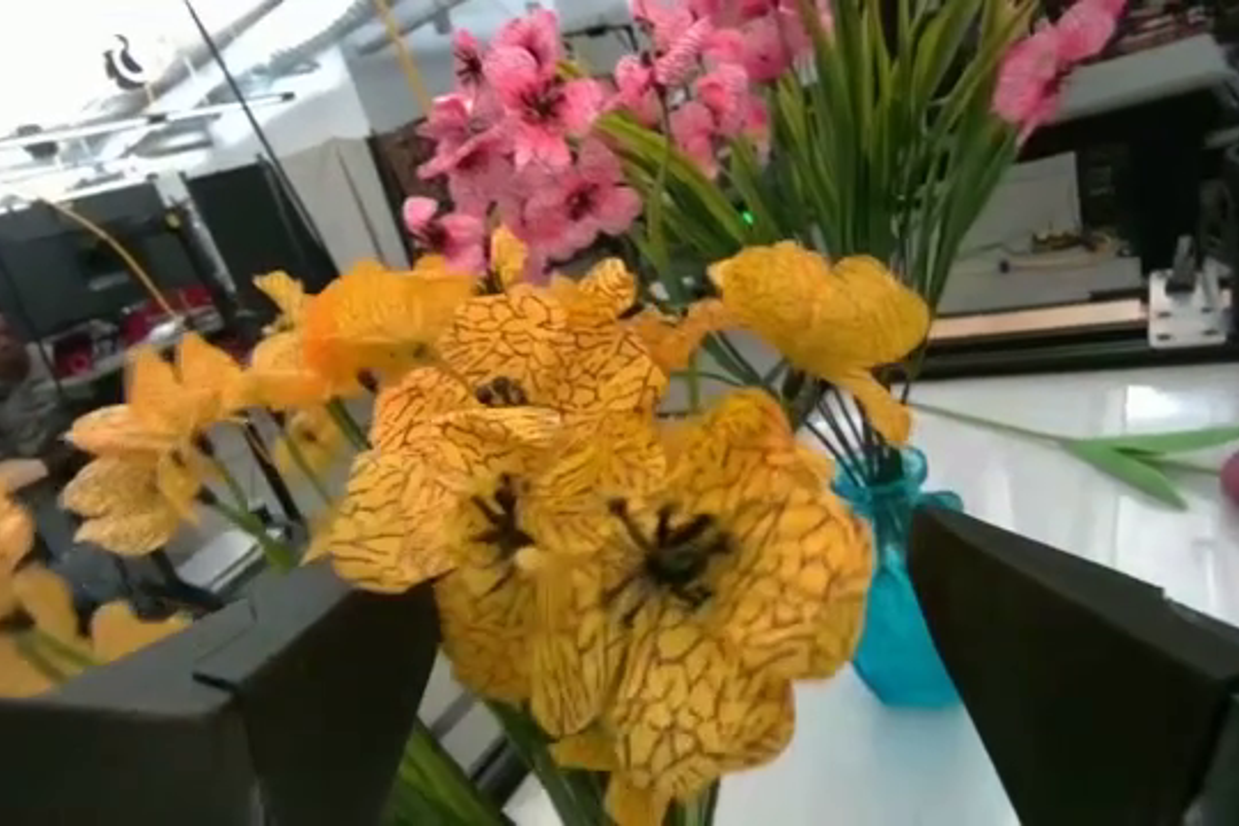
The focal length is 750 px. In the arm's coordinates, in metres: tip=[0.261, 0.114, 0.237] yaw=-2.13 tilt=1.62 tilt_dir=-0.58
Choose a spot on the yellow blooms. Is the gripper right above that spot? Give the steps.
Yellow blooms: at (567, 528)
Going straight down, the gripper lands at: (689, 550)
Error right in the picture: about -0.011 m
Error up in the picture: about -0.018 m, after correcting for the viewing angle (in raw pixels, the point is above the landing spot)
Picture right, in the arm's axes = (cos(yaw), sin(yaw)) = (cos(-2.13), sin(-2.13)) = (-0.531, -0.848)
Picture up, in the arm's axes = (-sin(yaw), cos(yaw)) = (0.848, -0.531)
Move = error right * picture right + error up * picture up = -0.011 * (-0.531, -0.848) + (-0.018) * (0.848, -0.531) = (-0.009, 0.019) m
New position = tip + move = (0.261, 0.114) + (-0.009, 0.019) = (0.252, 0.133) m
Length of the move = sqrt((-0.009)^2 + 0.019^2) = 0.021 m
Lined up (within 0.02 m)? 0.021 >= 0.02, so no
